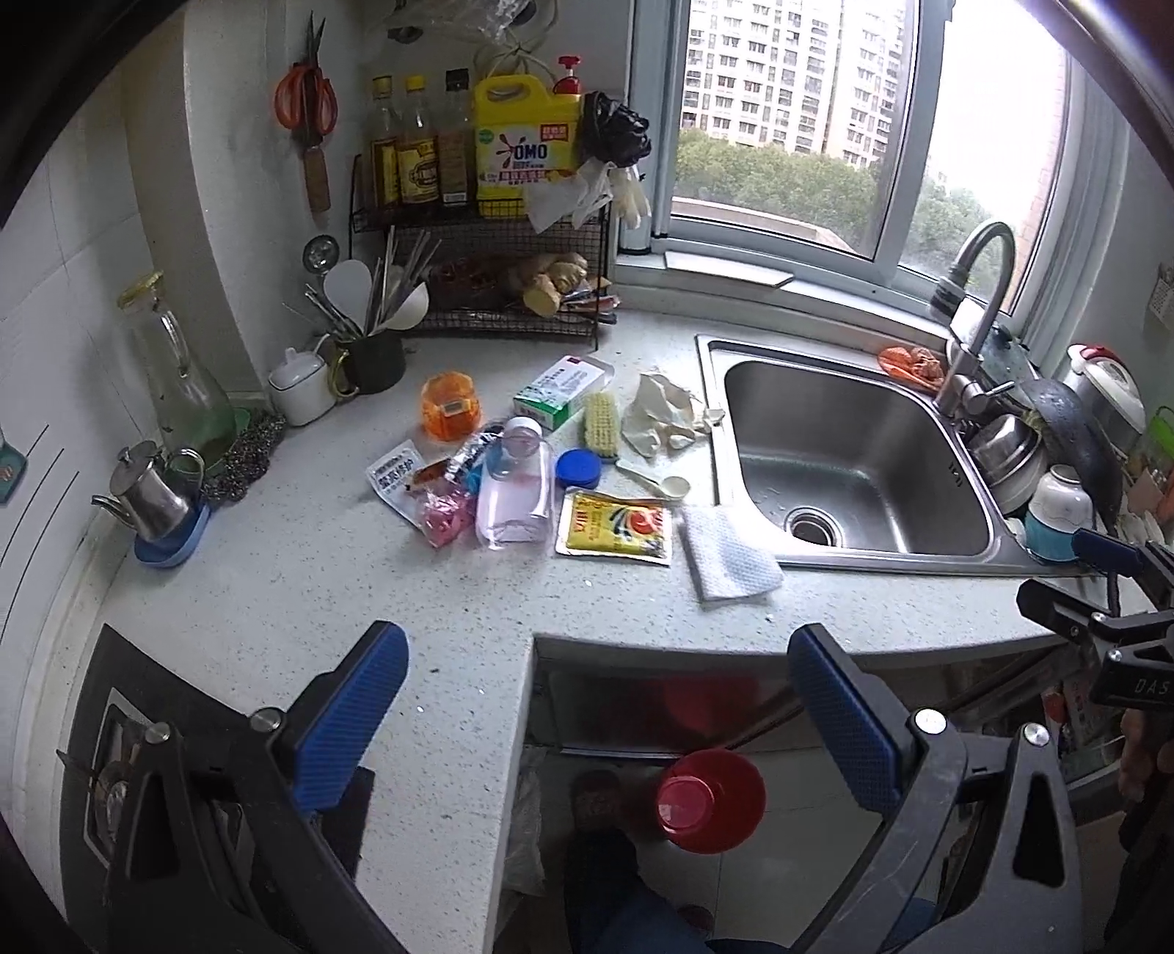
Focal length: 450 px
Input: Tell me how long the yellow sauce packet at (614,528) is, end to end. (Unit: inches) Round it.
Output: Roughly 4 in at its longest.
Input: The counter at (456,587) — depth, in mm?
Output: Estimated at 333 mm.
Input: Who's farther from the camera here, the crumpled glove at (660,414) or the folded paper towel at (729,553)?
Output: That would be the crumpled glove.
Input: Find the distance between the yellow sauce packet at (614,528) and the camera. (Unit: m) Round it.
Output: 0.37 m from the camera.
